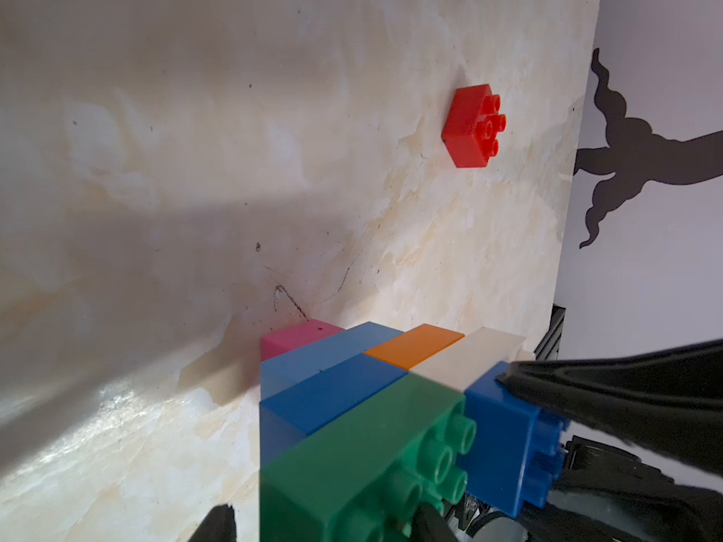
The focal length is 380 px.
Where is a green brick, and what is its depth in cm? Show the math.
Pixel: (345, 486)
Endpoints: (293, 447), (408, 534)
Apparent span = √((408 - 293)² + (534 - 447)²) = 144 px
Real span ≈ 3.1 cm
Distance from the camera = focal length × real span / apparent span = 380 × 3.1 / 144 = 8.2 cm
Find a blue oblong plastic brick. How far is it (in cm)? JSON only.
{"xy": [319, 399], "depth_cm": 10.9}
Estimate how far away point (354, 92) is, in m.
0.162
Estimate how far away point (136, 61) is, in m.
0.098
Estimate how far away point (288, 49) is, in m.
0.133
